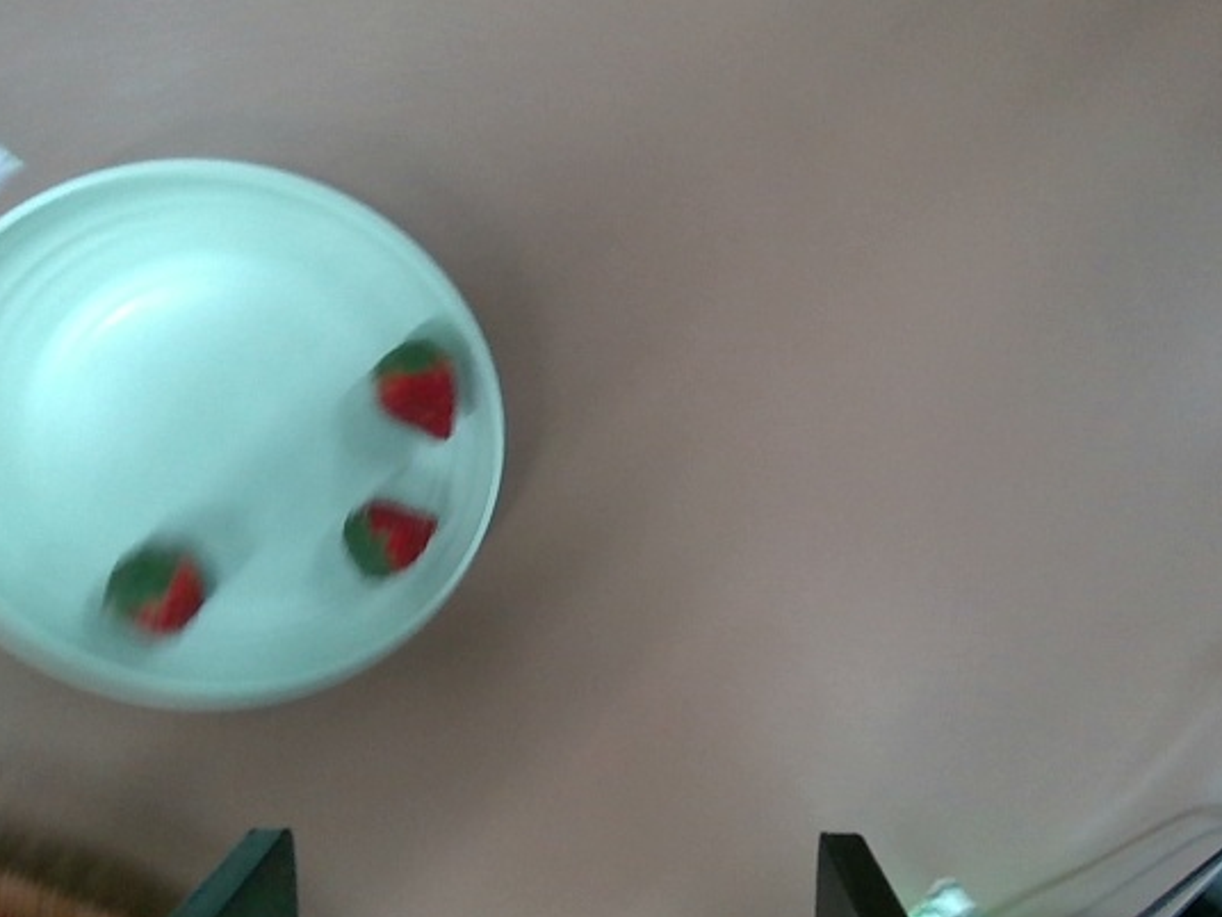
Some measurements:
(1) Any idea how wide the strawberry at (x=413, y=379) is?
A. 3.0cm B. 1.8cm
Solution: A.
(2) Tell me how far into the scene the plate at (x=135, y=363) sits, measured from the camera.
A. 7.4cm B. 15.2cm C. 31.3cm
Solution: C.
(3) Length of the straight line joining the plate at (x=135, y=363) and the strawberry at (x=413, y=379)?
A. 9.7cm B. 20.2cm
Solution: A.
